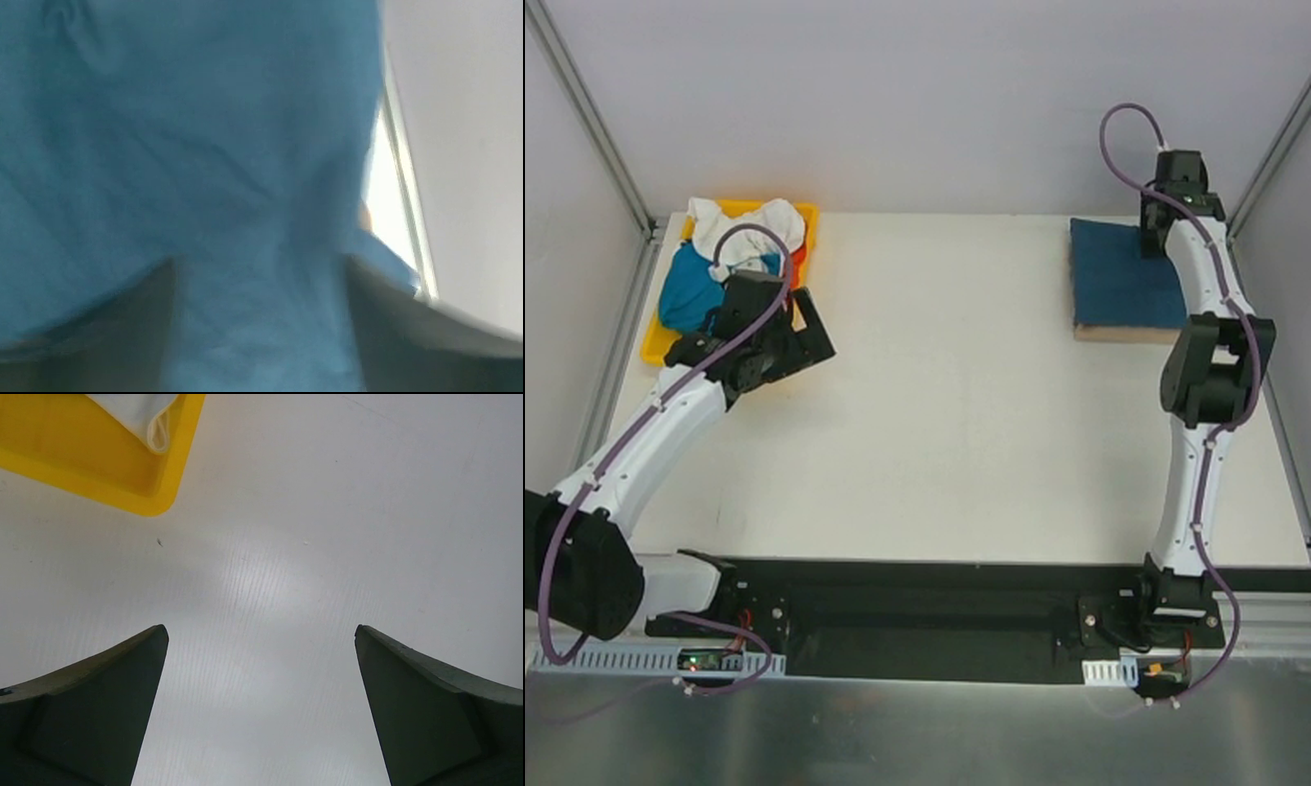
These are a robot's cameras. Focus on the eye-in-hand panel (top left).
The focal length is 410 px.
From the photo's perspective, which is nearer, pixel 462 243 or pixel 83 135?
pixel 83 135

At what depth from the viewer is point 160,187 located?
0.155 m

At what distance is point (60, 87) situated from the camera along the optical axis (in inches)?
6.07

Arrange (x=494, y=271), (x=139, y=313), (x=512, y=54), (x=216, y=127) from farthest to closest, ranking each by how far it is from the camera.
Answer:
(x=494, y=271) → (x=512, y=54) → (x=216, y=127) → (x=139, y=313)

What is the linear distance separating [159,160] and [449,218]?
258 mm

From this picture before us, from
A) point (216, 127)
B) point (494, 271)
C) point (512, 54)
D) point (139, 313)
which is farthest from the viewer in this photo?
point (494, 271)

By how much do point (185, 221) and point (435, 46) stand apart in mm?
233

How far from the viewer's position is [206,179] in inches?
6.11

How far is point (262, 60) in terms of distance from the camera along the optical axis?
15.5cm

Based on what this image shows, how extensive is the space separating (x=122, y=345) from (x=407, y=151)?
30.5cm

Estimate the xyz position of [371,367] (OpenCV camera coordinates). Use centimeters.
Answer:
(3.1, 4.8, 11.2)

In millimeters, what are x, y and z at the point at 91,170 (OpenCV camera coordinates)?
(-64, -10, 154)

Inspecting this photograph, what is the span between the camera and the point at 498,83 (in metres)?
0.260

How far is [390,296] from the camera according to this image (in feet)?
0.326

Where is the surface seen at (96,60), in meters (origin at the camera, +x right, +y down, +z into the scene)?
(-0.061, -0.050, 0.152)

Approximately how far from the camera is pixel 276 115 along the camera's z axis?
15.5 cm

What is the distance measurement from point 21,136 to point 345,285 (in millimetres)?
132

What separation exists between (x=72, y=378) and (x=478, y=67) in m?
0.289

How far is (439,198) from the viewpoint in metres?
0.331

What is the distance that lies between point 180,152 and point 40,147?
0.173 ft

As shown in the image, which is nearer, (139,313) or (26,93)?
(139,313)

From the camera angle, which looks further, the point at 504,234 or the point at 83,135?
the point at 504,234

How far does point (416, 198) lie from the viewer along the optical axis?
352 millimetres
